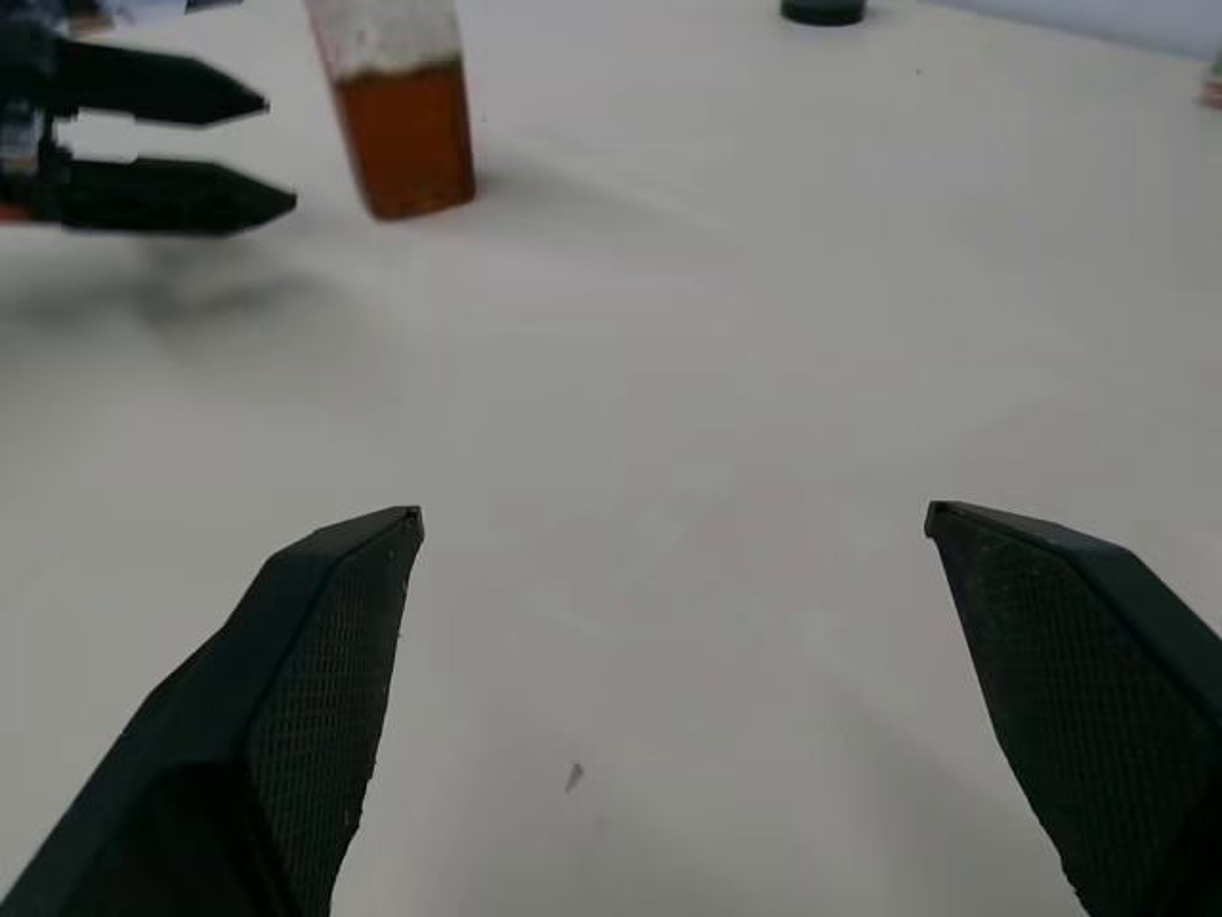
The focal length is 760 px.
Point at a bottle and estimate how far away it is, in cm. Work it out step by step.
Pixel: (392, 52)
Edge pixels: (339, 111), (464, 91)
Size in the image = √((464 - 339)² + (111 - 91)²) = 127 px
Real size ≈ 5.6 cm
Distance = focal length × real size / size in the image = 760 × 5.6 / 127 = 33.5 cm
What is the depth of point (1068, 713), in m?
0.072
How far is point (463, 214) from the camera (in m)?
0.361
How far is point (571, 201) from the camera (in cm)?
36.7
